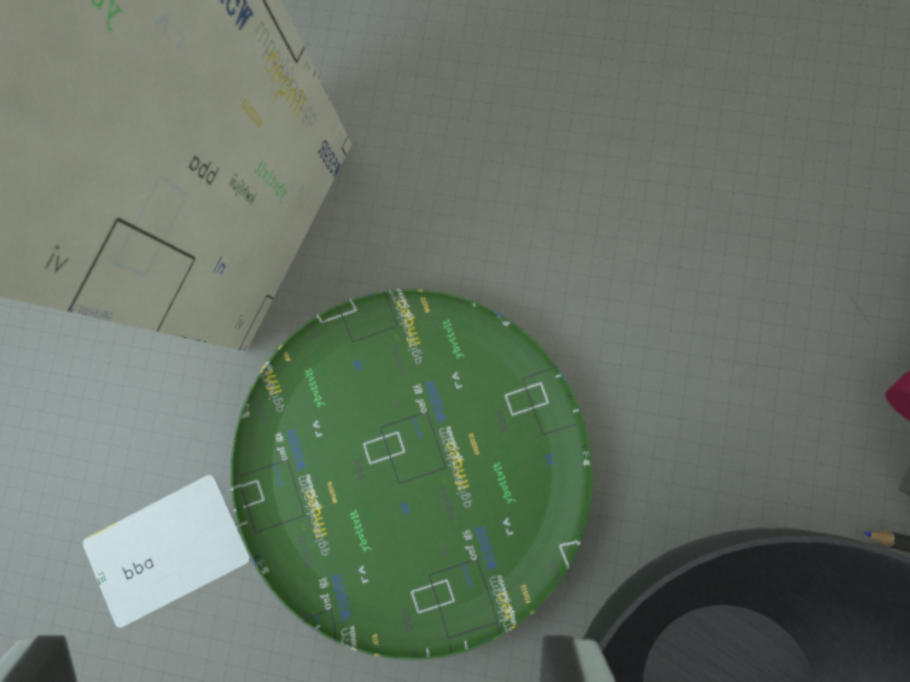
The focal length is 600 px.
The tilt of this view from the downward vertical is 6°.
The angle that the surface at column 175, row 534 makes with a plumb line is 90°.
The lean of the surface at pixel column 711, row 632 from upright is 90°.
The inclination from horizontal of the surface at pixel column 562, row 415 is 25°.
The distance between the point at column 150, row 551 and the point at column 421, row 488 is 160 millimetres.
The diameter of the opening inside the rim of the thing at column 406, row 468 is 192 millimetres.
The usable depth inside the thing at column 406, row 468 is 12 millimetres.
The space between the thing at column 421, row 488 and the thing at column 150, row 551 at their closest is 12 millimetres.
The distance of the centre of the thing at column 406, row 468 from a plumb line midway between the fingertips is 14 millimetres.
